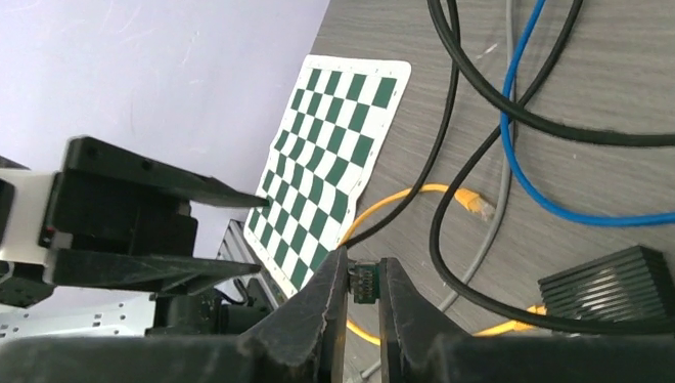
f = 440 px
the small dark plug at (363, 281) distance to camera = 0.136 m
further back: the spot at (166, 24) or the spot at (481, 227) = the spot at (166, 24)
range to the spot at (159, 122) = 0.783 m
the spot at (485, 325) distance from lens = 0.323 m
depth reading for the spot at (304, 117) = 0.718 m
